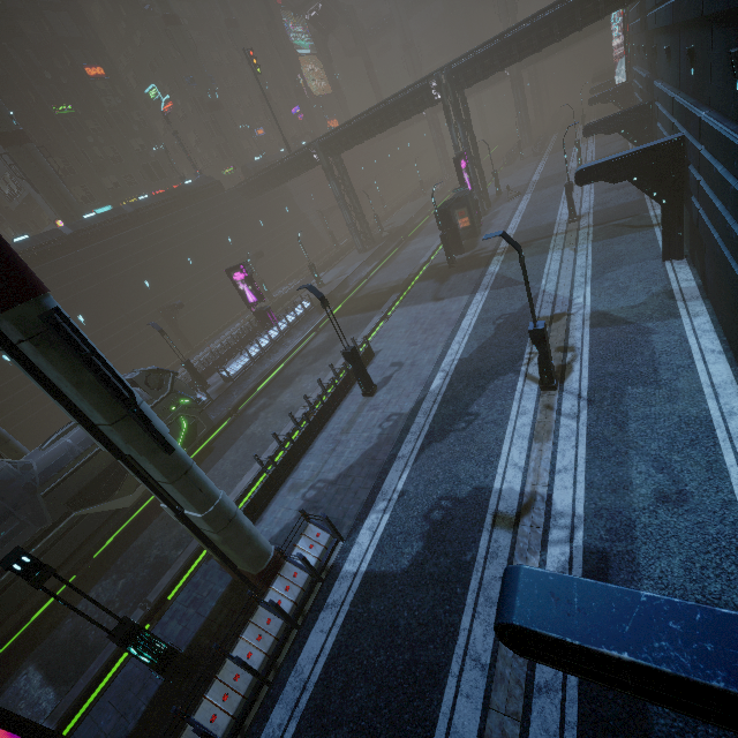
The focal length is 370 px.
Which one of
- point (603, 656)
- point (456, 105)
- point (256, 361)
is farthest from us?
point (456, 105)

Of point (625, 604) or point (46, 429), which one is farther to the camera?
point (46, 429)

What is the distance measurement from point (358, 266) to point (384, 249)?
5857 millimetres

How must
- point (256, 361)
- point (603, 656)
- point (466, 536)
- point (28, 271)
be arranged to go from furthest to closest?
point (256, 361)
point (466, 536)
point (28, 271)
point (603, 656)

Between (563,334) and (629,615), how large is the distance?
13.6 meters

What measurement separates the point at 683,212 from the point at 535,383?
32.0 feet

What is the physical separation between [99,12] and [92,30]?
1247 centimetres

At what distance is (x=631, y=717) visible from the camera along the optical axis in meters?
5.94

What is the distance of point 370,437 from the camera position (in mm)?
14461

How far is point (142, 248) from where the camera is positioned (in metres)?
35.2

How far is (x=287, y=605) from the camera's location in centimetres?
954

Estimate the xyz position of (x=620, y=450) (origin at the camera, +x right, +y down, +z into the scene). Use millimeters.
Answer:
(6700, 2162, 9812)

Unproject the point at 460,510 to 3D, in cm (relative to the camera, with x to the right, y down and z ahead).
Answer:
(255, 392, 1025)

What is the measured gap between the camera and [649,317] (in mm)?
13703

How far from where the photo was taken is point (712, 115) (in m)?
10.6

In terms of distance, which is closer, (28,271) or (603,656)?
(603,656)

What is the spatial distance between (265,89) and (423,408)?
61883 millimetres

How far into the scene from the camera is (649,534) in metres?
7.95

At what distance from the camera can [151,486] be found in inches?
339

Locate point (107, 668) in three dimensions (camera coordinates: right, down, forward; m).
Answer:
(-8.10, 9.28, 11.44)

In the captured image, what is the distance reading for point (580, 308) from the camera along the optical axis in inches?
630

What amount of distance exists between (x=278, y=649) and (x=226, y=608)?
2623 millimetres

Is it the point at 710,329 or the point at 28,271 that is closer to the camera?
the point at 28,271
